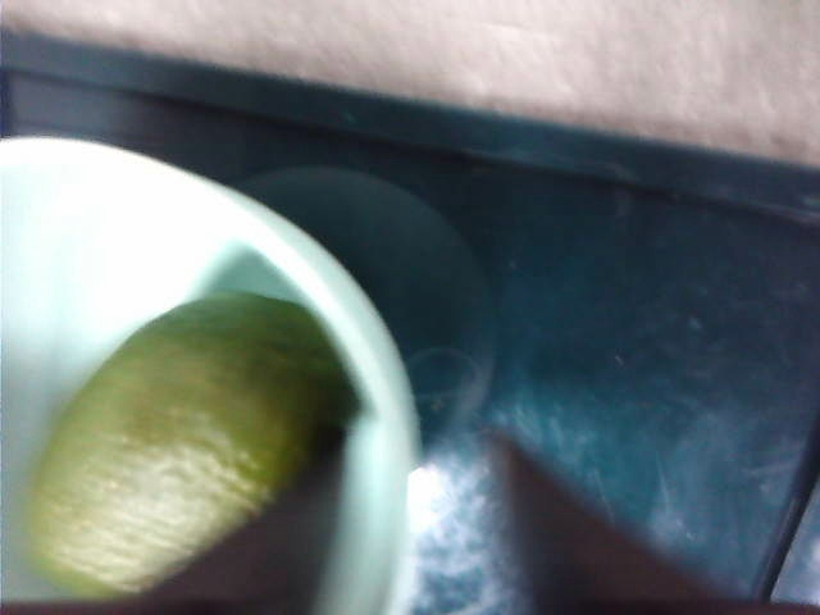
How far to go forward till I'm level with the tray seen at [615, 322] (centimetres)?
1.4 cm
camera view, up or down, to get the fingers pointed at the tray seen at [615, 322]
up
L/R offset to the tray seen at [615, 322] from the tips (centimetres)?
4.2 cm right
